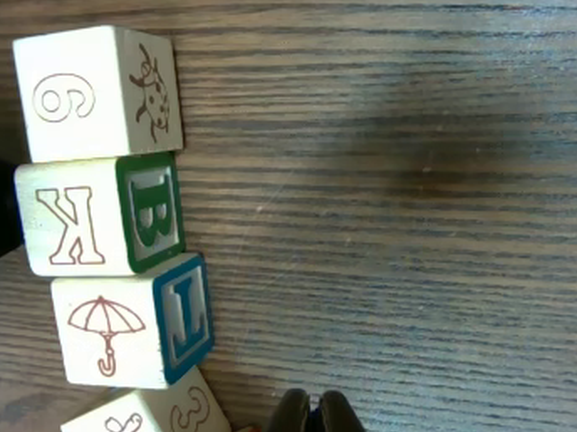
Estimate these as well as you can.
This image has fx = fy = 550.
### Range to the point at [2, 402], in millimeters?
196mm

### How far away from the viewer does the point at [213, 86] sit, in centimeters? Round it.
15cm

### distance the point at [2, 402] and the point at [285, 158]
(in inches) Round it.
5in

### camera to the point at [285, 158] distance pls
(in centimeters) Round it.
15cm

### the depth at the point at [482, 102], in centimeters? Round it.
13cm

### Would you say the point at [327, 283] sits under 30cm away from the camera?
Yes

